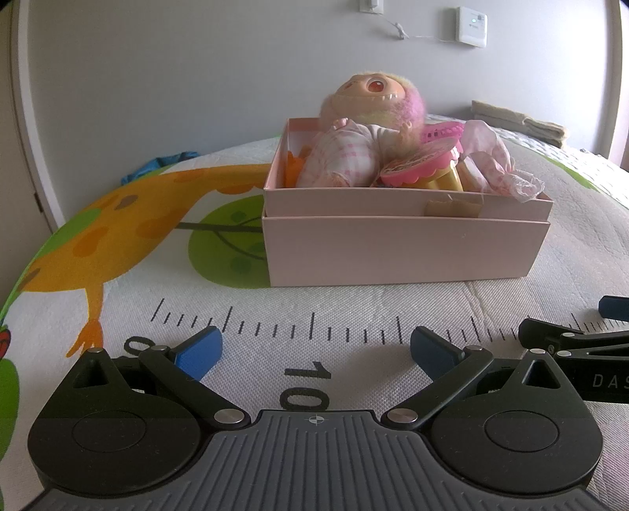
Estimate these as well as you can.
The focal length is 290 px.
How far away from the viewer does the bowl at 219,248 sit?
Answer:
The camera can't see the bowl from here.
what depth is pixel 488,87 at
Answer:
approx. 0.905 metres
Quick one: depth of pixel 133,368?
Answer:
approx. 0.078 metres
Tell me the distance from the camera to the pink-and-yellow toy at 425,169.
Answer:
approx. 0.150 metres
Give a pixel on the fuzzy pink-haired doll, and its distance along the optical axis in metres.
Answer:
366,130, 0.167 metres
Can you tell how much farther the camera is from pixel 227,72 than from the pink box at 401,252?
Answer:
approx. 0.663 metres
